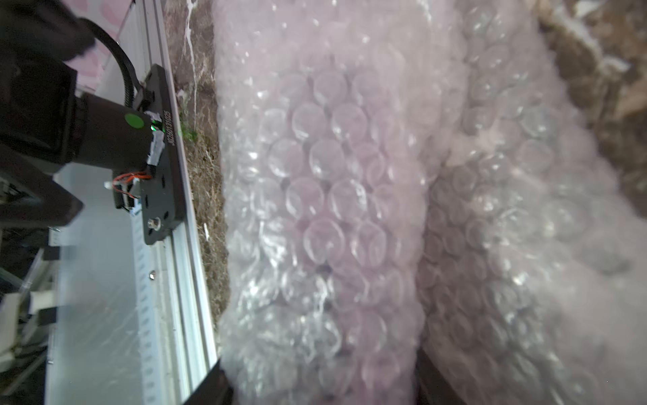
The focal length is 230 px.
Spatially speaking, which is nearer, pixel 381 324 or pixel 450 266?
pixel 381 324

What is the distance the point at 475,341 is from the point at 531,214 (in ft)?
0.162

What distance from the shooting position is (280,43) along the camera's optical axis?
6.8cm

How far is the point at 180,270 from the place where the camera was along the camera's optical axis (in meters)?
0.215

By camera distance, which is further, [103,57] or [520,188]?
[103,57]

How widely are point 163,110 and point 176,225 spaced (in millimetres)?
125

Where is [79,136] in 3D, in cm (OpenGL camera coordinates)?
(-21.2, 5.5, -19.7)

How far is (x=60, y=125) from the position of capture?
18.9 centimetres

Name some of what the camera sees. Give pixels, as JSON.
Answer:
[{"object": "rolled bubble wrap", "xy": [315, 210]}]

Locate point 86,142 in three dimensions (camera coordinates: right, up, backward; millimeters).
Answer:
(-211, 51, -202)

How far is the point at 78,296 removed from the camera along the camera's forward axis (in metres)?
0.386

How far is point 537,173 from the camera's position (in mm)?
83

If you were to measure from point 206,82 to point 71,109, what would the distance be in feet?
0.361

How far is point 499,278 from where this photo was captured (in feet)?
0.281

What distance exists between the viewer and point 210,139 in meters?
0.209

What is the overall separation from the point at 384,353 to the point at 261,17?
0.097 m

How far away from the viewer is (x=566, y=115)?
0.080 m

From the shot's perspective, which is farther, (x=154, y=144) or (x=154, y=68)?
(x=154, y=68)
